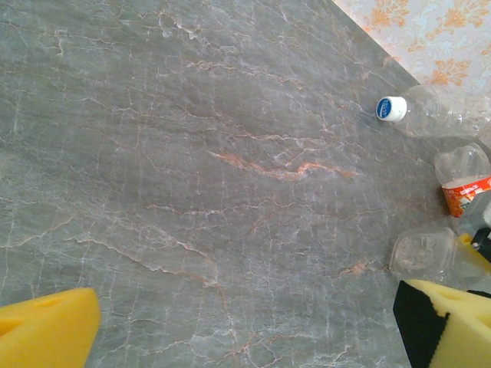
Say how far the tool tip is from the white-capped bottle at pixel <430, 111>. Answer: about 38.0 cm
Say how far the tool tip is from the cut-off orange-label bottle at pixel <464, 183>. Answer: about 39.6 cm
